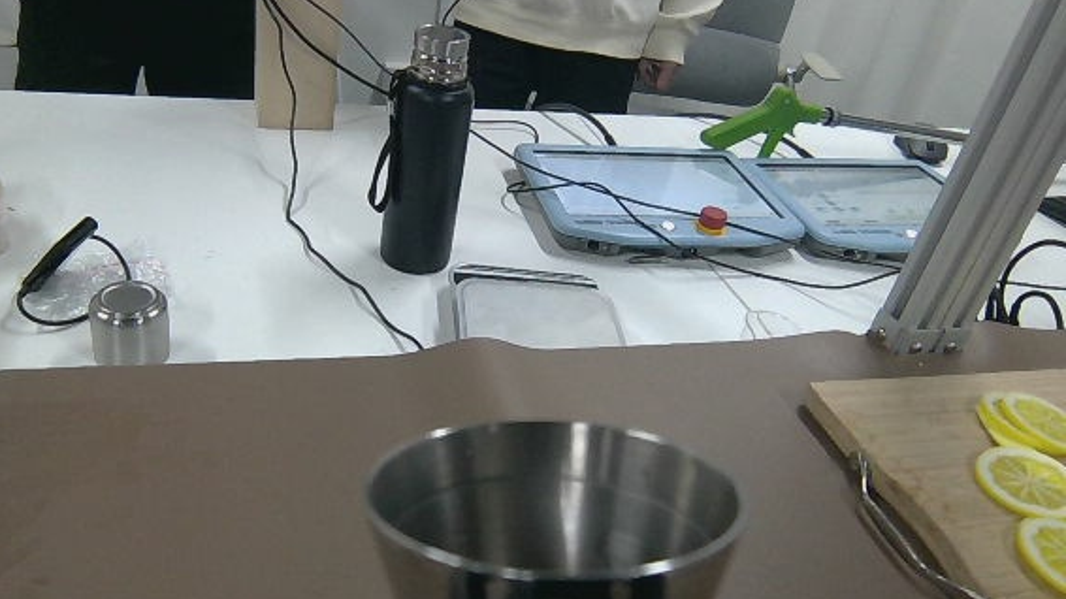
For the black bottle @ (432,98), is its width over 10 centimeters?
Answer:
No.
longest dimension the black bottle @ (432,98)
Answer:
It comes to about 23.1 centimeters.
Give me the depth of the black bottle @ (432,98).
Answer:
It's 75.6 centimeters away.
